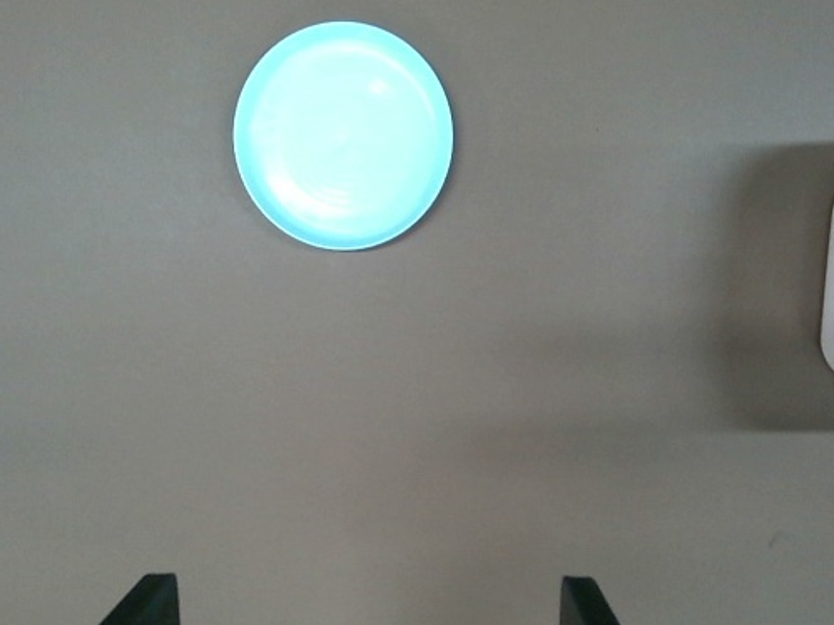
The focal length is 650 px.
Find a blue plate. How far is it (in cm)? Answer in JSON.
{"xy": [343, 119], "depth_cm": 55.5}
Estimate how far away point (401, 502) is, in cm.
61.6
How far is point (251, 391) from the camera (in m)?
0.60
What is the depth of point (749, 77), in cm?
54.9
